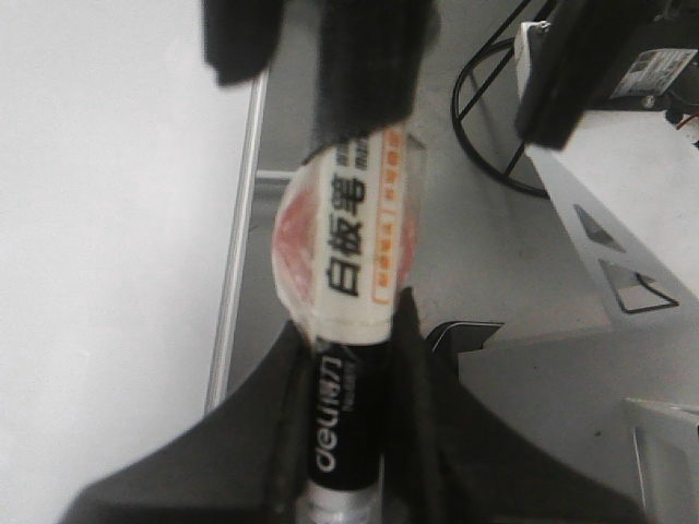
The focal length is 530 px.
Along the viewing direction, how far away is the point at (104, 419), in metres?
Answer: 0.324 m from the camera.
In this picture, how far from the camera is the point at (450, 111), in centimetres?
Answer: It's roughly 142.3 cm from the lens.
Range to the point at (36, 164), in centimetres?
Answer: Somewhere near 31.9 cm.
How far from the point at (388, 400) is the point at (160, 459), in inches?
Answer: Looks like 1.8 in.
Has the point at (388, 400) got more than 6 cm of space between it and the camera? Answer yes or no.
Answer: yes
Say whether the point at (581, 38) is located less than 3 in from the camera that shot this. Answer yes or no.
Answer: no
